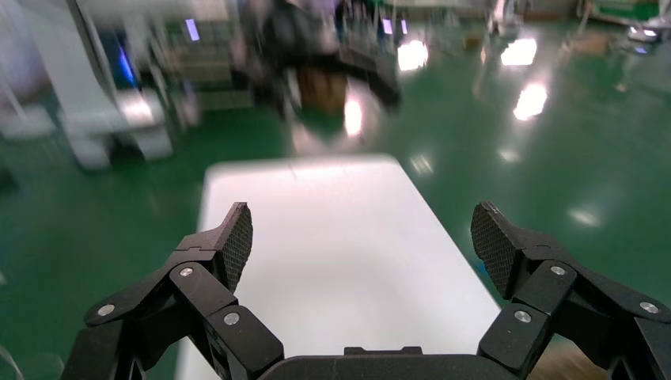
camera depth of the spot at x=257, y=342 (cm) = 7
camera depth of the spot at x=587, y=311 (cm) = 9
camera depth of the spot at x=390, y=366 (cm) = 6
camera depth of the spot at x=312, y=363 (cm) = 7
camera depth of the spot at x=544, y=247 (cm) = 11
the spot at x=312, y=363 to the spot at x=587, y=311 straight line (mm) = 75
